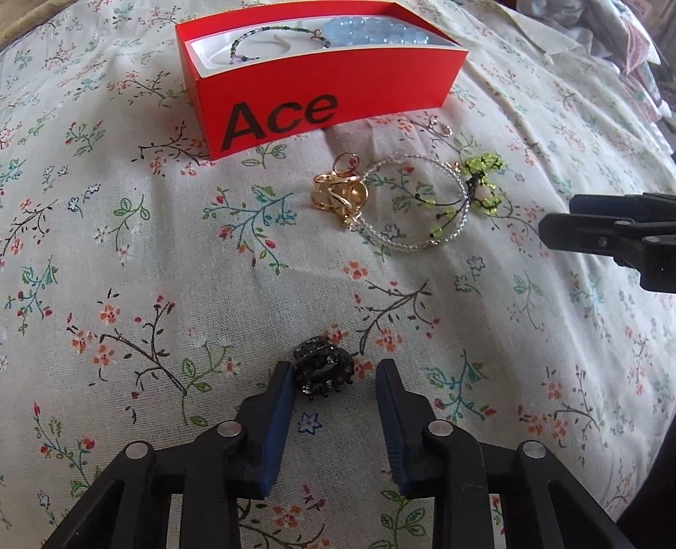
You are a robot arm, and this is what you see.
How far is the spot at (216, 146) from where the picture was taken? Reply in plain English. Roughly 5.9 inches.
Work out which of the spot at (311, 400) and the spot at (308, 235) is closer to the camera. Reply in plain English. The spot at (311, 400) is closer to the camera.
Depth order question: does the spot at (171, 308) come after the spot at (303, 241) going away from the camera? No
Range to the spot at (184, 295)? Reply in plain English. Its depth is about 4.9 inches.
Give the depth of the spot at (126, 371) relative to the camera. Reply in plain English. 4.1 inches.
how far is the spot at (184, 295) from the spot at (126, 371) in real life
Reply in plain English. It's about 1.7 inches.
